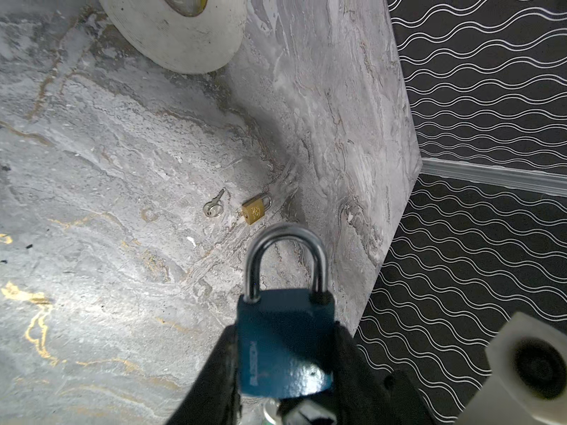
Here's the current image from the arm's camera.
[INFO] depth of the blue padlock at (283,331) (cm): 8.8
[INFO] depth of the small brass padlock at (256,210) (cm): 29.0
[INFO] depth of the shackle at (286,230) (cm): 8.8
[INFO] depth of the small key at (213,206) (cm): 26.0
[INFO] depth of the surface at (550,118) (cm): 46.5
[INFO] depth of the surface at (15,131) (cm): 14.9
